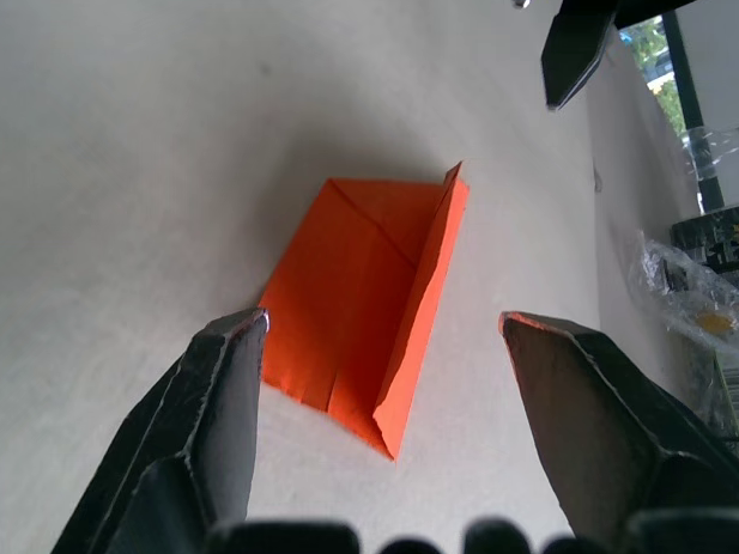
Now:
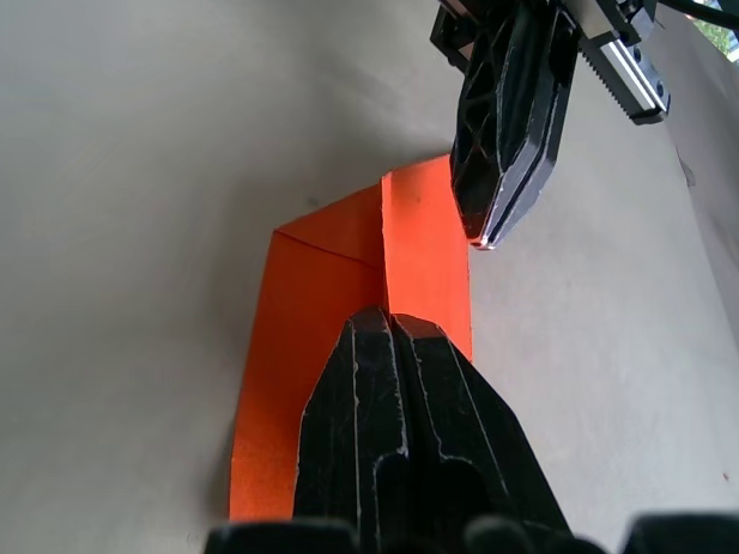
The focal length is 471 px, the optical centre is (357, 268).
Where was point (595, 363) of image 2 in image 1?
[488, 290]
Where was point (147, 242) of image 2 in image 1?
[130, 39]
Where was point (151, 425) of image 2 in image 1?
[104, 169]
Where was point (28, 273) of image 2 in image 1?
[27, 18]
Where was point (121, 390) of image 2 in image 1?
[86, 134]
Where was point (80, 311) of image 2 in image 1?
[65, 65]
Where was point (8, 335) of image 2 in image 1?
[3, 56]
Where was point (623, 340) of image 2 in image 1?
[517, 285]
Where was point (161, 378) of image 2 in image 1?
[119, 140]
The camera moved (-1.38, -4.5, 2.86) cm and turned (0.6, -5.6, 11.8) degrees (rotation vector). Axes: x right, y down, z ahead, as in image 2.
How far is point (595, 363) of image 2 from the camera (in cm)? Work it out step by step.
Match in image 1: (488, 290)
Lens distortion: small
Without the rotation = (488, 290) rotated by (-0.6, 5.6, -11.8) degrees = (541, 263)
Parallax in y = 263 - 363 = -100 px
Pixels from centre = 263 - 268 = -5 px
Depth = (focal length · move down - pixels from centre · move ahead) / parallax = (471 · (-4.5) - (-5) · 2.86) / (-100) = (-2119.5 - (-14.3)) / (-100) = -2105.2 / (-100) = 21.1 cm
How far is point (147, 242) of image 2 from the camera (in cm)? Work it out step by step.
Match in image 1: (130, 39)
Lens distortion: small
Without the rotation = (130, 39) rotated by (-0.6, 5.6, -11.8) degrees = (146, 99)
Parallax in y = 99 - 242 = -143 px
Pixels from centre = 99 - 268 = -169 px
Depth = (focal length · move down - pixels from centre · move ahead) / parallax = (471 · (-4.5) - (-169) · 2.86) / (-143) = (-2119.5 - (-483.34)) / (-143) = -1636.16 / (-143) = 11.4 cm
